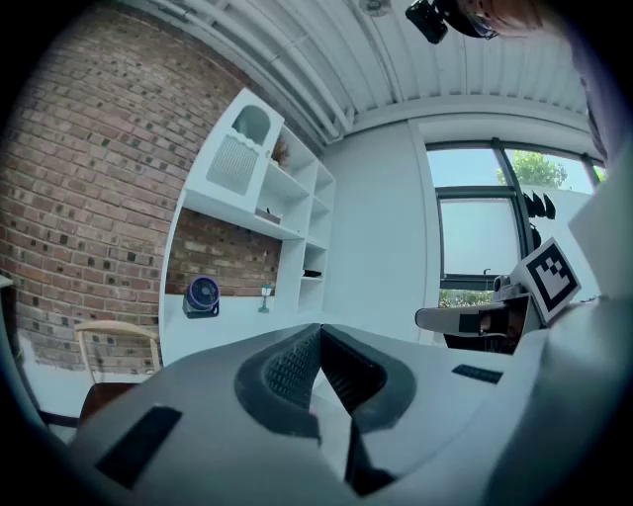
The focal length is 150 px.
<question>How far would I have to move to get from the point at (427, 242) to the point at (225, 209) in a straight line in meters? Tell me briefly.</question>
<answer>roughly 1.261 metres</answer>
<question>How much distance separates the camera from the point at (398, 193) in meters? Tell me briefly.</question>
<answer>The point at (398, 193) sits about 1.129 metres away.</answer>
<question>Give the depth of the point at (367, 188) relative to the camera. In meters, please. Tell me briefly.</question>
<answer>It's 1.293 metres away.</answer>
